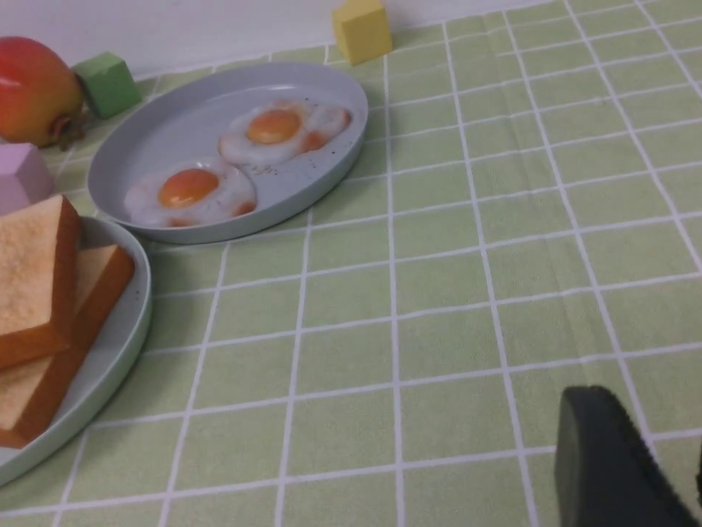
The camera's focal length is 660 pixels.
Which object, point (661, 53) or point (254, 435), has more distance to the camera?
Point (661, 53).
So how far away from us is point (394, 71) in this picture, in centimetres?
Roughly 49.8 centimeters.
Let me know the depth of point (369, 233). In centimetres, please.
Roughly 37.0 centimeters.
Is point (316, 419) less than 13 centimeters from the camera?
No.
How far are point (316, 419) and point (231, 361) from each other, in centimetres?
Roughly 6.0 centimeters.
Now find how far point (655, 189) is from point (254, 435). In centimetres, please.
Roughly 23.5 centimeters.
